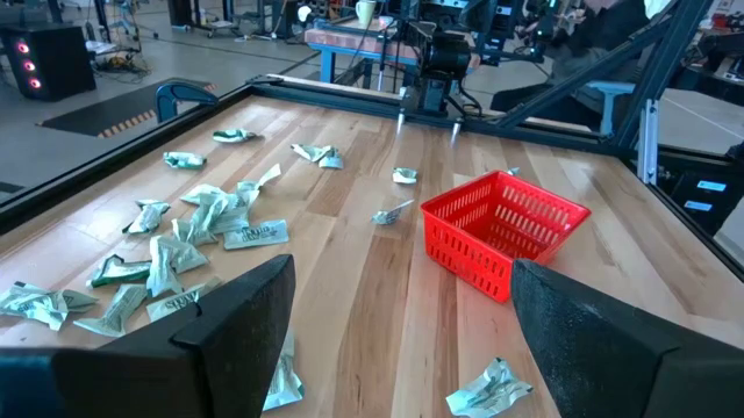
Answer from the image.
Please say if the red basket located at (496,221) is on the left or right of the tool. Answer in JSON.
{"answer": "right"}
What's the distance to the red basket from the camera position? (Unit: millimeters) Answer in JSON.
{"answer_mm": 452}
